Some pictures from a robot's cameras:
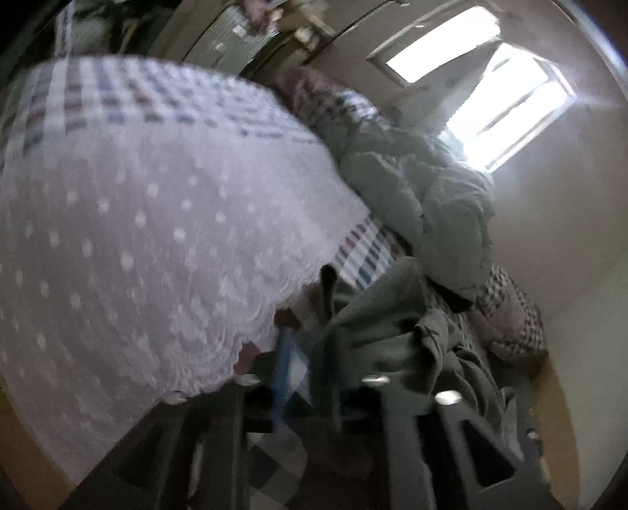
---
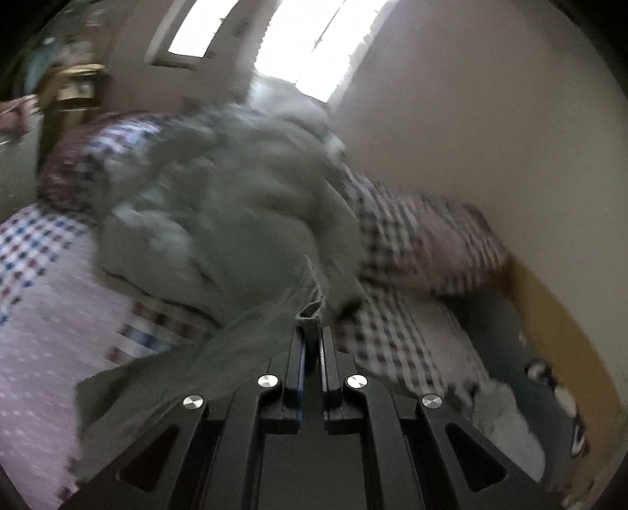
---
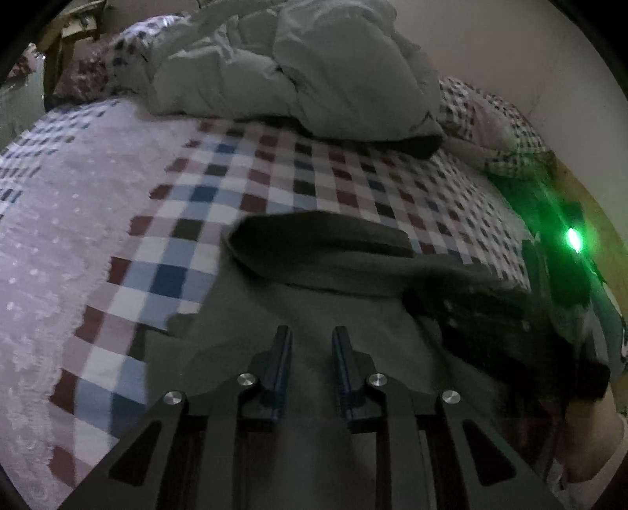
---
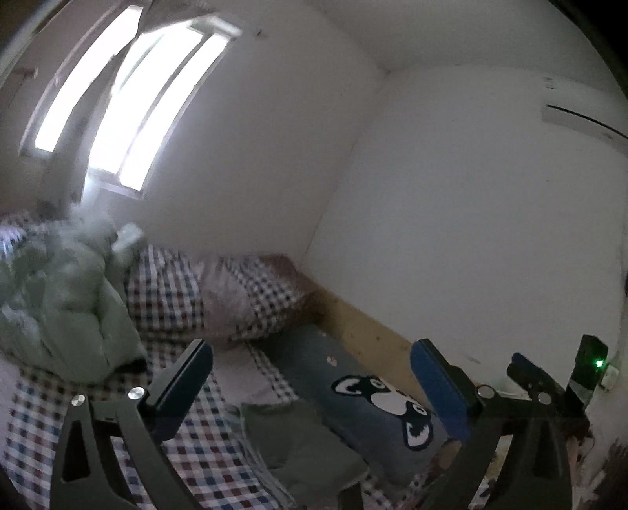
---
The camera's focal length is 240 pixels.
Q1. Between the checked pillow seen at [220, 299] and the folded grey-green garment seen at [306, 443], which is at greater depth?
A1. The checked pillow is deeper.

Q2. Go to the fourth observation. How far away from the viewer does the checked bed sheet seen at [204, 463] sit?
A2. Estimated at 0.424 meters.

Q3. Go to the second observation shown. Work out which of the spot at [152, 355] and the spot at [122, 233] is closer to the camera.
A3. The spot at [152, 355].

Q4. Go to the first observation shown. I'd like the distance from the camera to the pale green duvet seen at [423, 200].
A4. Roughly 0.578 meters.

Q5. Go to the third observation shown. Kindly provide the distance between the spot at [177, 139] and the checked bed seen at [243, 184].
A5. Approximately 0.135 meters.

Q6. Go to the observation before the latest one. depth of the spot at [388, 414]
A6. 0.061 meters, roughly.

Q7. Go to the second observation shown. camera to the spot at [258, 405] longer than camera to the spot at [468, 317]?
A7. No.

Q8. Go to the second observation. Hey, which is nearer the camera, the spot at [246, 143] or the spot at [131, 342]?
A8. The spot at [131, 342] is closer.

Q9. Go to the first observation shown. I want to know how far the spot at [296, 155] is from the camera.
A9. 0.537 meters, roughly.

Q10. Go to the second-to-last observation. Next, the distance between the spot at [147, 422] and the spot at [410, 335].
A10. That's roughly 0.167 meters.

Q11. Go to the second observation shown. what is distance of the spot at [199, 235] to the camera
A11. It's roughly 0.340 meters from the lens.

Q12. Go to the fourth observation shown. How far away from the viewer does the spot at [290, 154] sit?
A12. It's roughly 1.411 meters from the lens.

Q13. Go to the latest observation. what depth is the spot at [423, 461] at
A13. Somewhere near 0.524 meters.

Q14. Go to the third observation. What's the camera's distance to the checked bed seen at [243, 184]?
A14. The checked bed seen at [243, 184] sits about 0.224 meters away.

